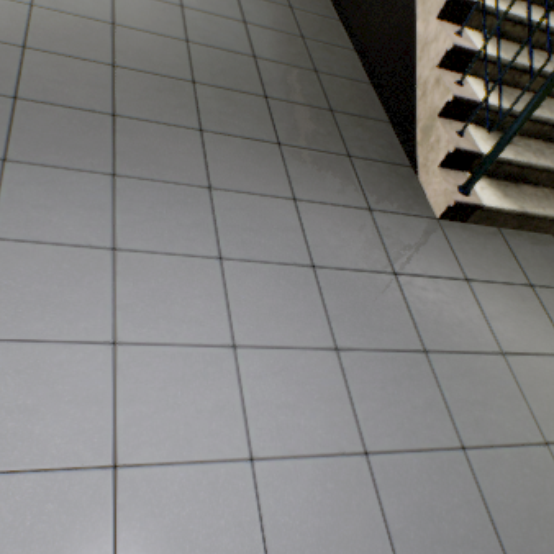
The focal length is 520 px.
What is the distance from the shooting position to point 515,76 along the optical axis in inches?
147

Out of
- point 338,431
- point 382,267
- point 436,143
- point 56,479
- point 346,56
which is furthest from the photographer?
point 346,56

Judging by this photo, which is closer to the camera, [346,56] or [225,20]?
[225,20]

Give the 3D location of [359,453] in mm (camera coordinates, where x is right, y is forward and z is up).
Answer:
(338, 2130, -728)

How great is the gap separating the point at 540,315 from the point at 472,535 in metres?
1.54

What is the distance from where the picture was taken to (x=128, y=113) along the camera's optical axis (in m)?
3.03

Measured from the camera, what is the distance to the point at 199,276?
8.00 ft

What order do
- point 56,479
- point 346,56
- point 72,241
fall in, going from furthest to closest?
point 346,56 → point 72,241 → point 56,479

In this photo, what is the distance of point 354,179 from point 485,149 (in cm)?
88

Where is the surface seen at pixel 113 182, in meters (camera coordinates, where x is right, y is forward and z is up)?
(-0.82, 2.64, 0.47)

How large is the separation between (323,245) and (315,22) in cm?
275

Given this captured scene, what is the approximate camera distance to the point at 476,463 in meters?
2.30

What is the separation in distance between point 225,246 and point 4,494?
4.74 ft

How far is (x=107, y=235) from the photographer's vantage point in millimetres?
2410

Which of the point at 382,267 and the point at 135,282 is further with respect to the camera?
the point at 382,267

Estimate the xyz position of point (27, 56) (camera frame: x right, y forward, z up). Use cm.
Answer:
(-144, 304, 126)

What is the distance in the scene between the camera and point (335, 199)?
3.18 meters

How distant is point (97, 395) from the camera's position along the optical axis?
6.27ft

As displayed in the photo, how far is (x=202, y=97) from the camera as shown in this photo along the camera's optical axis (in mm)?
3382

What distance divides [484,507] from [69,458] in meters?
1.67

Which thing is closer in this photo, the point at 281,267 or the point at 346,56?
the point at 281,267

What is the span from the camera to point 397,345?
8.50 ft

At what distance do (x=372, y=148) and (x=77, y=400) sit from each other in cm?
265
